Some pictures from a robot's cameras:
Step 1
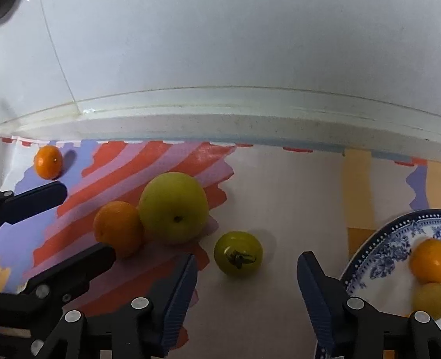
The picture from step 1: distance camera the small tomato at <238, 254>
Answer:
~13.2cm
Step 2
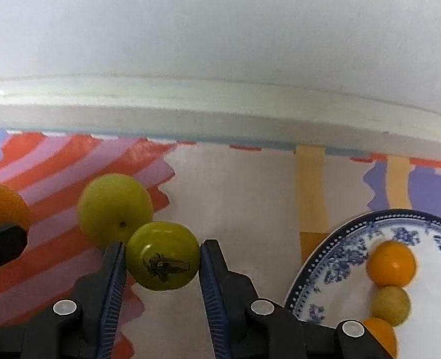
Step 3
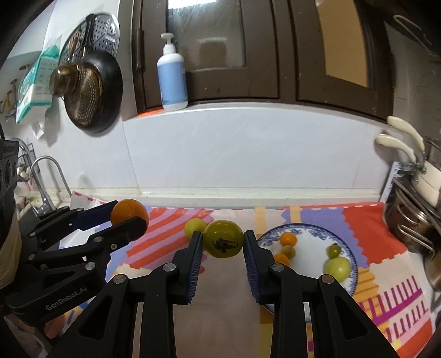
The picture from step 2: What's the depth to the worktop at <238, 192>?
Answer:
~23.1cm
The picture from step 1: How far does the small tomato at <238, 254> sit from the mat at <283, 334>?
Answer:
~5.6cm
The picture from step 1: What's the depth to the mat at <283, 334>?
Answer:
~11.6cm
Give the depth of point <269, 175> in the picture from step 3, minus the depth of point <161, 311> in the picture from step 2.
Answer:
20.7cm
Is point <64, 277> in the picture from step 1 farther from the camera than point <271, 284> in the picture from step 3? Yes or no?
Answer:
yes
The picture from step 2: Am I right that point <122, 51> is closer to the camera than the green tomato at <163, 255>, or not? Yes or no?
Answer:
no
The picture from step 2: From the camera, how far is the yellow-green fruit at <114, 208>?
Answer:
~16.8cm
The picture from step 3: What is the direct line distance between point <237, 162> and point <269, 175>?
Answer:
~7.8cm
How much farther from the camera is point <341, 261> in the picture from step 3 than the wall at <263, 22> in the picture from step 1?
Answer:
6.7cm
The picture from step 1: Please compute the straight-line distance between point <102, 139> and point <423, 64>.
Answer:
~34.0cm
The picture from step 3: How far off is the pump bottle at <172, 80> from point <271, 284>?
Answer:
~36.9cm
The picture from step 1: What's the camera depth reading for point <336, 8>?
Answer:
~12.4cm
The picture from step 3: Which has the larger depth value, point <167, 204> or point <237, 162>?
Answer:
point <167, 204>
